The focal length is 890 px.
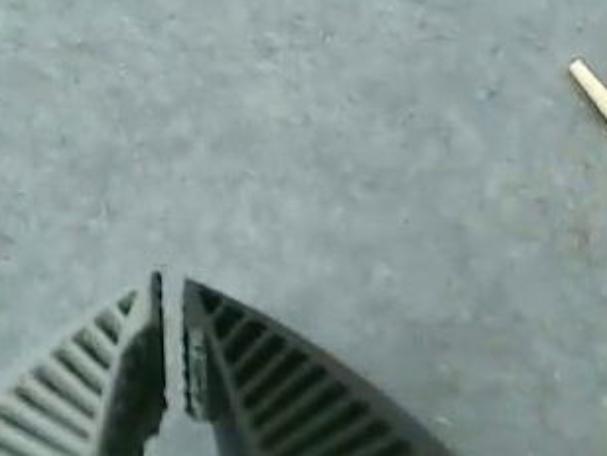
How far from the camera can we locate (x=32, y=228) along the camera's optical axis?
222mm

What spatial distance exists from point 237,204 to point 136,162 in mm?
30

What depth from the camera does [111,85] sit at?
247 millimetres

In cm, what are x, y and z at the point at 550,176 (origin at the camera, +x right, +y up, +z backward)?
(7.2, 1.5, -26.7)

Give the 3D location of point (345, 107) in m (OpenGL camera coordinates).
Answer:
(0.013, 0.036, -0.262)

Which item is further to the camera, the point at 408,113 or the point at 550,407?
the point at 408,113

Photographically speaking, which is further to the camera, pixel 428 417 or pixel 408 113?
pixel 408 113

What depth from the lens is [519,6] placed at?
0.976 feet

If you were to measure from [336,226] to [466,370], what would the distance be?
0.049 meters

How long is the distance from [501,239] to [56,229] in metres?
0.121

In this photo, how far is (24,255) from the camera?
218 millimetres

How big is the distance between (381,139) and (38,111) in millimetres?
98

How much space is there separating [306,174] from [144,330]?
13.4cm

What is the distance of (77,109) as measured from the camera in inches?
9.49

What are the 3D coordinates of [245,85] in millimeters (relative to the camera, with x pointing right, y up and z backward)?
(-17, 42, -257)

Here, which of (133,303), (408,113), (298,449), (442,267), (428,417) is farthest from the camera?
(408,113)

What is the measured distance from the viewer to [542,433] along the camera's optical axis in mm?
228

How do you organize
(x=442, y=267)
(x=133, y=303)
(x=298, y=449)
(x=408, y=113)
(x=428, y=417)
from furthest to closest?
(x=408, y=113) → (x=442, y=267) → (x=428, y=417) → (x=133, y=303) → (x=298, y=449)

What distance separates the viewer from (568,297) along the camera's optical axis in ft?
0.815

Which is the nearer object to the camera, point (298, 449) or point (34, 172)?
point (298, 449)

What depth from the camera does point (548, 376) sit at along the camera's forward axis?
236mm

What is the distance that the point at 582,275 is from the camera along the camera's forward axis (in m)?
0.253

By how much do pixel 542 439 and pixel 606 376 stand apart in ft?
0.087
